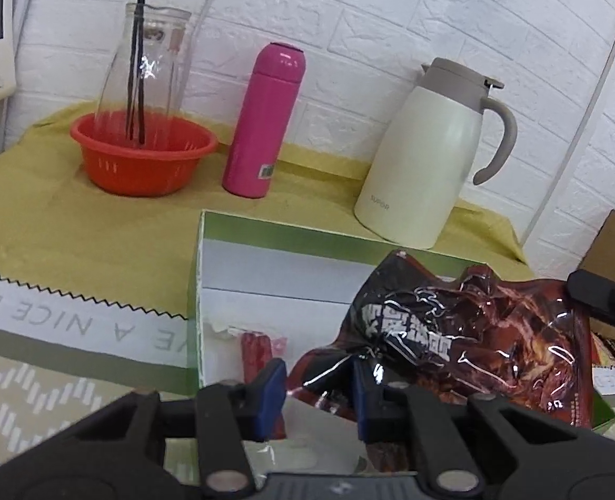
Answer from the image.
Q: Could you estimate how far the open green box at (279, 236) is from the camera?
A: 30.0 centimetres
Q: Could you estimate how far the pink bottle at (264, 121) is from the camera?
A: 46.2 centimetres
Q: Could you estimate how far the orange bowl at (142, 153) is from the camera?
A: 36.1 centimetres
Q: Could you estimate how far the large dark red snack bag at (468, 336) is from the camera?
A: 15.1 centimetres
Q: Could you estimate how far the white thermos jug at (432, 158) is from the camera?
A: 47.8 centimetres
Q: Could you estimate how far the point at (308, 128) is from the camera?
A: 56.1 centimetres
